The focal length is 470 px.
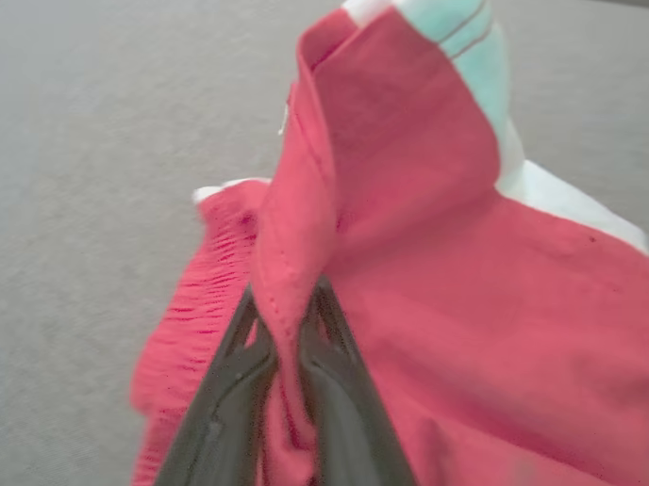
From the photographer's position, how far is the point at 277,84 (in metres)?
0.259

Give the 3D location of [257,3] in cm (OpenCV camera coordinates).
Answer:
(-4.6, -16.3, 31.3)

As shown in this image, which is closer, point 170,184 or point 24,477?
point 24,477

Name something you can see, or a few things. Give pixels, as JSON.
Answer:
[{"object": "red garment", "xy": [451, 316]}]

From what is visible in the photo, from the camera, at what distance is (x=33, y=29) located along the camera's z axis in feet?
1.196

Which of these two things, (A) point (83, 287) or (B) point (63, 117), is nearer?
(A) point (83, 287)

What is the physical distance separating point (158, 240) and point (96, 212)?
0.049 m

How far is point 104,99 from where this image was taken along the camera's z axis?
0.944 feet

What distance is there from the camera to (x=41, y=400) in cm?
19.8

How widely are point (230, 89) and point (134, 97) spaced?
67 millimetres

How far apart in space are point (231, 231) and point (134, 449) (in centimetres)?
9.6

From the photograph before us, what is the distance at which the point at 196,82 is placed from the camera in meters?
0.276

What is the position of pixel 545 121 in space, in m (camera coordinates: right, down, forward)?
(0.096, -0.053, 0.213)

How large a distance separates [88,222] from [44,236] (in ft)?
0.092

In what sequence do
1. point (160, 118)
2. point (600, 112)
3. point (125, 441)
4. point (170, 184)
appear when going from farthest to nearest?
1. point (160, 118)
2. point (170, 184)
3. point (600, 112)
4. point (125, 441)

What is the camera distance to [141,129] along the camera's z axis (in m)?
0.265

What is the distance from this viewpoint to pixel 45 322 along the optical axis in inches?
8.49

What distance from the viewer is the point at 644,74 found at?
0.221m
